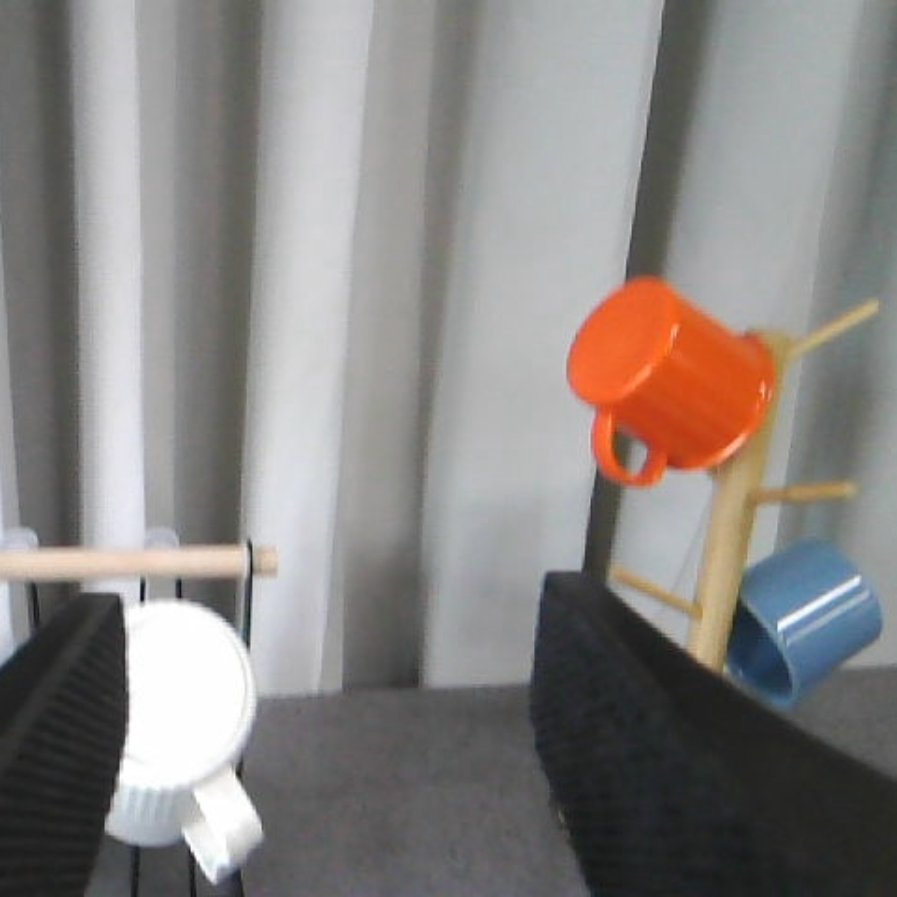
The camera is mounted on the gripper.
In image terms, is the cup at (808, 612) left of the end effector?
No
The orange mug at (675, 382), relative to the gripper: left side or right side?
The answer is right.
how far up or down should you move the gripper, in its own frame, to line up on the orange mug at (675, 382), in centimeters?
Move the gripper 5.8 cm down.
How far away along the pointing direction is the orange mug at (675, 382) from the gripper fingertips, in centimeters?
Approximately 28.5 cm.
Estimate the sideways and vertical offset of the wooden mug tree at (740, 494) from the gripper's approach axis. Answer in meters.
You'd move 0.202 m right and 0.132 m down.
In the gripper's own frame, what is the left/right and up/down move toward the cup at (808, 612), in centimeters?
Go 23.8 cm right and 19.2 cm down.
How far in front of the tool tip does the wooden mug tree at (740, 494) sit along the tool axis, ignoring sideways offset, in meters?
Approx. 0.325 m.
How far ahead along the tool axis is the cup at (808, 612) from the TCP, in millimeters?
Approximately 311 mm.
